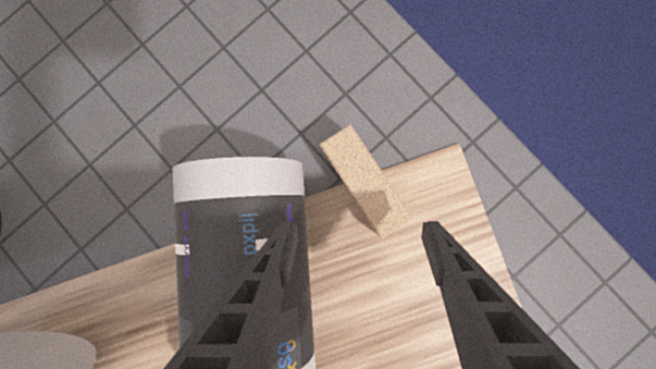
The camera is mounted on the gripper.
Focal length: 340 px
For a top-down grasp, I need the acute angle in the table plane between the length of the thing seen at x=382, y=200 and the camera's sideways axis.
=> ~57°
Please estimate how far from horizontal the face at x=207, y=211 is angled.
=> ~9°
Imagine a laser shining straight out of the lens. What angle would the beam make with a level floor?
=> ~84°
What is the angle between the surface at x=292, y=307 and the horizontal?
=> ~55°
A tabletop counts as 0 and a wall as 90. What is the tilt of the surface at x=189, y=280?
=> ~30°
